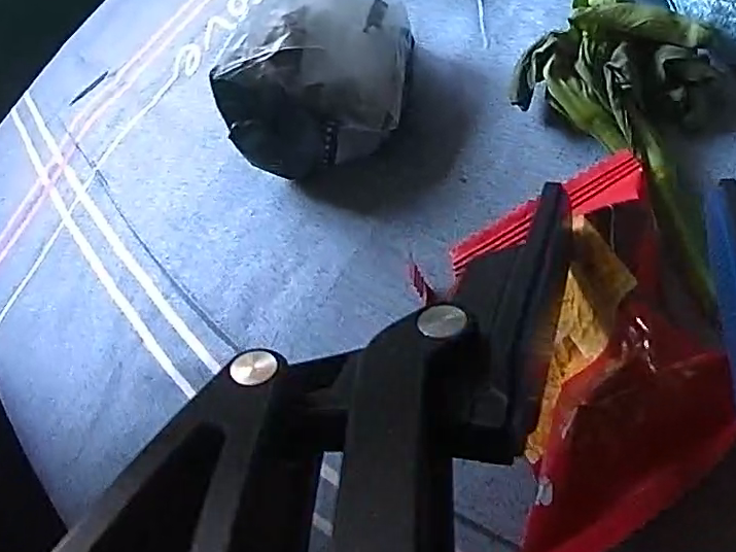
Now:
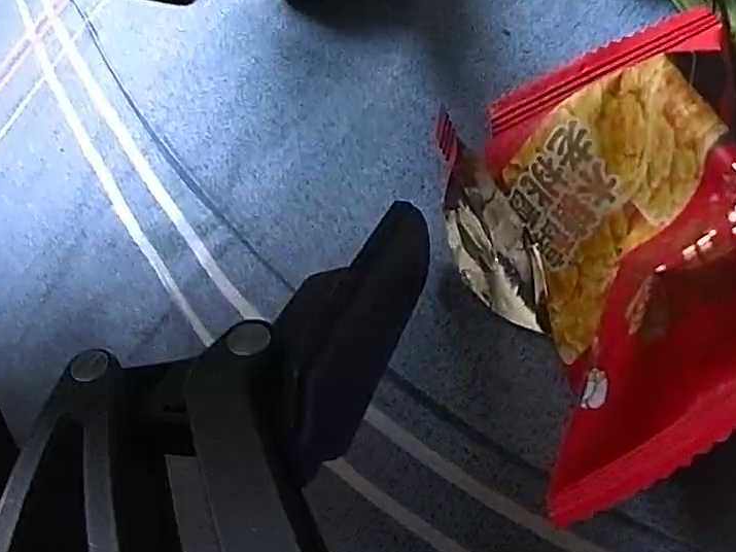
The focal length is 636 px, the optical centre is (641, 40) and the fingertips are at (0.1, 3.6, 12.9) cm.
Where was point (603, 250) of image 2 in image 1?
[552, 374]
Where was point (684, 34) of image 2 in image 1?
[608, 180]
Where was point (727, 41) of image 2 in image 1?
[647, 183]
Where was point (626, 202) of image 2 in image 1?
[565, 336]
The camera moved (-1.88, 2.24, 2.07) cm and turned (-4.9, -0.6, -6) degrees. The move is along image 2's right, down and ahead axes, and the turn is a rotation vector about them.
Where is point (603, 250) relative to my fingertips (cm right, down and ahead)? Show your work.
Match in image 1: (552, 374)
Lens distortion: too large to triangulate
Estimated depth: about 10.9 cm
Right of the camera = (x - centre x) * depth / focal length = (603 - 641) * 10.9 / 636 = -0.7 cm
Down from the camera = (y - centre y) * depth / focal length = (250 - 40) * 10.9 / 636 = 3.6 cm
From the fingertips = (right, down, depth) - fingertips = (-0.7, 3.6, 10.9) - (0.1, 3.6, 12.9) = (-0.8, 0.0, -2.0) cm
Between the fingers? yes
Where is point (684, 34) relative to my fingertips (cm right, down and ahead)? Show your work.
Match in image 1: (608, 180)
Lens distortion: small
Corrected for the turn = (608, 180) rotated by (4.9, 0.6, 6) degrees = (604, 120)
Disparity in y = 120 - 34 = 86 px
Pixels from centre = 120 - 40 = 80 px
Depth = (focal length * move down - pixels from centre * move ahead) / disparity = (636 * 2.24 - 80 * 2.07) / 86 = (1424.64 - 165.6) / 86 = 1259.04 / 86 = 14.6 cm
Right of the camera = (x - centre x) * depth / focal length = (684 - 641) * 14.6 / 636 = 1.0 cm
Down from the camera = (y - centre y) * depth / focal length = (34 - 40) * 14.6 / 636 = -0.1 cm
From the fingertips = (right, down, depth) - fingertips = (1.0, -0.1, 14.6) - (0.1, 3.6, 12.9) = (0.9, -3.7, 1.7) cm
Between the fingers? no
